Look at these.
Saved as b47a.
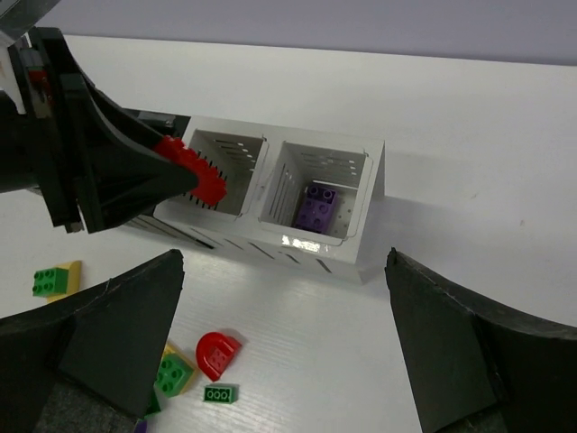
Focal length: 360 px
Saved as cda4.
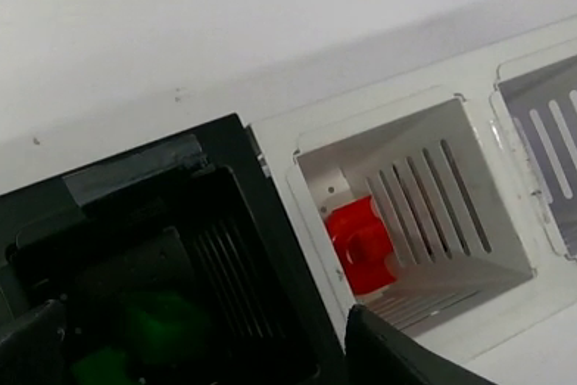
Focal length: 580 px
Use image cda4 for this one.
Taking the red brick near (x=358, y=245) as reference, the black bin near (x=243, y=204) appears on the left side in the photo.
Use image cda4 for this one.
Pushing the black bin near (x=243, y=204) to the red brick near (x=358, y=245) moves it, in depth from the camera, farther
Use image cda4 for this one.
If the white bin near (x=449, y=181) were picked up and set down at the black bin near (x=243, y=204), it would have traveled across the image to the left.
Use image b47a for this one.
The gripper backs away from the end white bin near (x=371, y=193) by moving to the left.
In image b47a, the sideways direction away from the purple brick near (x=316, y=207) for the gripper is left.
